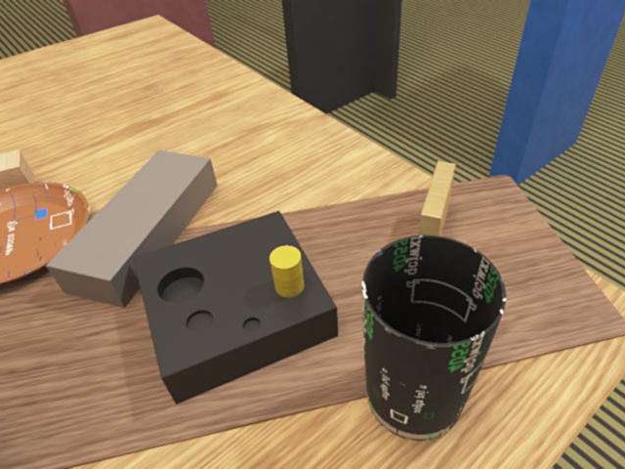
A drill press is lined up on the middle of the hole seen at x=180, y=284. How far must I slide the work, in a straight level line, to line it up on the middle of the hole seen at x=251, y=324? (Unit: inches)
2.8
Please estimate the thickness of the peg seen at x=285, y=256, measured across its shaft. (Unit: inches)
0.9
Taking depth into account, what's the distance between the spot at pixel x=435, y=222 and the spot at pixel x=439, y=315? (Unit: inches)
3.6
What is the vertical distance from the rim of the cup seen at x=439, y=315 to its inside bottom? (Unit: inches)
4.6
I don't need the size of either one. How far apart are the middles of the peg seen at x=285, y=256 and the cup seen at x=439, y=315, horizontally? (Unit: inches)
4.6
